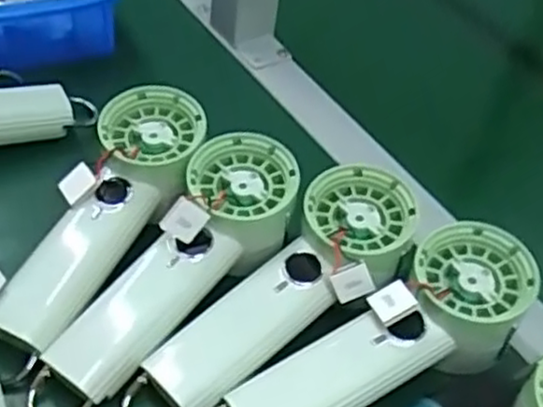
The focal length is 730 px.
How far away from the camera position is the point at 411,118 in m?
0.87

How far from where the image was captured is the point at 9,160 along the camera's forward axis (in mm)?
476

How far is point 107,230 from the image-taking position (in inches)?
16.03

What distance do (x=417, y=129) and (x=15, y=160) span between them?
21.27 inches

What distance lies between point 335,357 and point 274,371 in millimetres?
32

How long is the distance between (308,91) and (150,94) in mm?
244

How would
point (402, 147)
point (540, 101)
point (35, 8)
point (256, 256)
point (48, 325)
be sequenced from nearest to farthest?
point (48, 325), point (256, 256), point (35, 8), point (402, 147), point (540, 101)

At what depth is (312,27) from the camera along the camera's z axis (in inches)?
25.13

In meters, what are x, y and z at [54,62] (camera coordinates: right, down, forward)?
(-0.164, -0.107, 0.552)

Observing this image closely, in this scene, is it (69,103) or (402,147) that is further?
(402,147)

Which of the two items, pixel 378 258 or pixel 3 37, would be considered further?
pixel 3 37

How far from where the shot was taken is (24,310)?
1.214 ft

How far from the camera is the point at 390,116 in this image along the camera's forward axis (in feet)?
2.75

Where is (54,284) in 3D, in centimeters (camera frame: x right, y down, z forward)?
(-11.5, 4.3, 38.3)

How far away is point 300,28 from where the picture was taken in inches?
24.50

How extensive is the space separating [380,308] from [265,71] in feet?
0.96

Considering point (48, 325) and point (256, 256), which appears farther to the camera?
point (256, 256)

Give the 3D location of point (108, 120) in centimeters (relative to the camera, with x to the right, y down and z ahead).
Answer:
(-9.7, -4.9, 43.4)

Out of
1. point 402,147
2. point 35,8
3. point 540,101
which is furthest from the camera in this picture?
point 540,101

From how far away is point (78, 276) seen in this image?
15.23 inches

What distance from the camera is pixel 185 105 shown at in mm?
442

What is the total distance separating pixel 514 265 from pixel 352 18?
1.228ft

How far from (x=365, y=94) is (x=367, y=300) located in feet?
1.42
